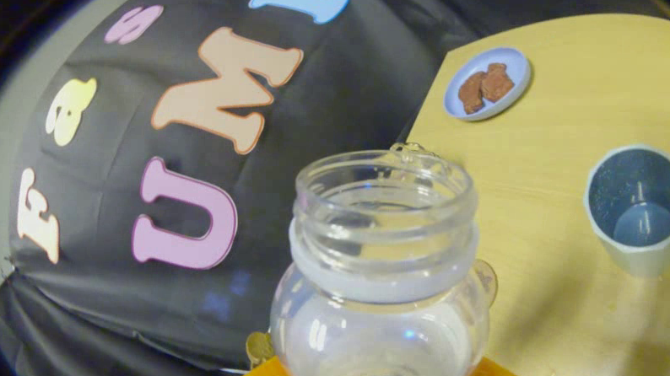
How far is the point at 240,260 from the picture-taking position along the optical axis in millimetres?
699

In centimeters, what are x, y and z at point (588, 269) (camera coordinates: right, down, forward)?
(24.5, 7.8, 17.3)

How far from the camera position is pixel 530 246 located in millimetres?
249

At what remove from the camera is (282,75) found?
66.3cm

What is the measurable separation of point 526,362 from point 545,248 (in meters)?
0.147

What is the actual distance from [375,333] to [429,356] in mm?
19

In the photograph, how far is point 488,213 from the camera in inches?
13.14

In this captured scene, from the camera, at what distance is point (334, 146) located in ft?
2.350

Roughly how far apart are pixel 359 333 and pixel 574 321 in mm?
252

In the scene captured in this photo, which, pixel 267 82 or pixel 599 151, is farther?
pixel 267 82

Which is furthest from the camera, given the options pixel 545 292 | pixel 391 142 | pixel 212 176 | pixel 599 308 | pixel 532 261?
pixel 391 142

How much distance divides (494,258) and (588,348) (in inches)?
6.93

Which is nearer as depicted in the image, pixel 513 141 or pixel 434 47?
pixel 513 141

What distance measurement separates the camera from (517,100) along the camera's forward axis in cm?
37.5

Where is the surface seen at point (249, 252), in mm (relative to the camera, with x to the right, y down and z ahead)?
(-235, 188, 703)

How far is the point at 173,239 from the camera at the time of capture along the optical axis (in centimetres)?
64.7

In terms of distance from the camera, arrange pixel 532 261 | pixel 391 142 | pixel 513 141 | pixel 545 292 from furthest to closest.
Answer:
pixel 391 142 > pixel 513 141 > pixel 532 261 > pixel 545 292

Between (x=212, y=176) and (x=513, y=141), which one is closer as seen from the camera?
(x=513, y=141)

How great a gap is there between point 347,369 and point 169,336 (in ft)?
3.033

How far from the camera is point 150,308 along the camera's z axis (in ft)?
2.087

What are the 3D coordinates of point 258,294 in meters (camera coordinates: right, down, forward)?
(-0.229, 0.335, 0.715)

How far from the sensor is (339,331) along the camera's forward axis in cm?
6.9

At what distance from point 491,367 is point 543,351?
18.5cm
